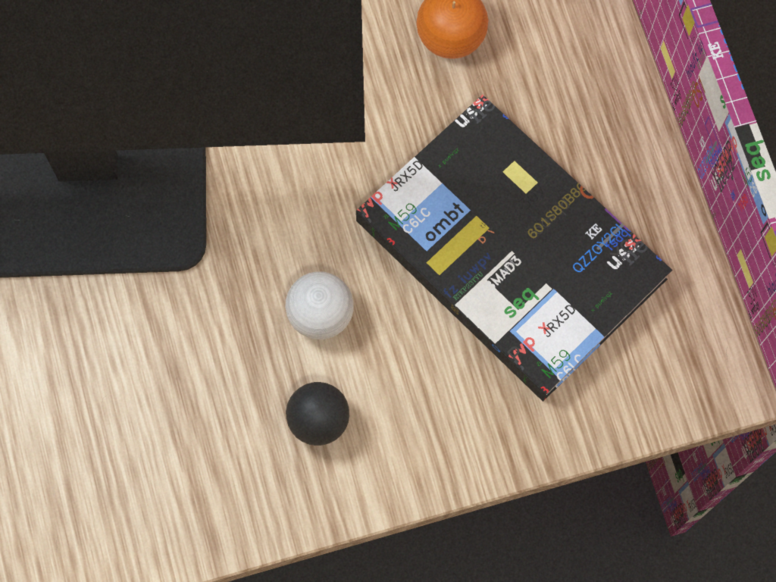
Query: Which is the more distant of the surface at (771,123) and the book near (513,246)?
Result: The surface at (771,123).
Query: How far away from the viewer does the surface at (477,165) sit?
Result: 1.53 m.
Query: distance camera the surface at (630,417)
Result: 1.49 m.
Query: dist the book near (513,246) to the ball near (319,305)?
Result: 0.19 m.
Query: distance from camera to the ball near (319,305)?
Result: 1.46 m.
Query: what is distance of the surface at (172,248) to the camera
Result: 1.53 m.
Query: What depth would a depth sensor at the camera report for the surface at (123,177)?
Result: 1.55 m.
Query: the depth at the surface at (205,199)?
Result: 1.55 m.
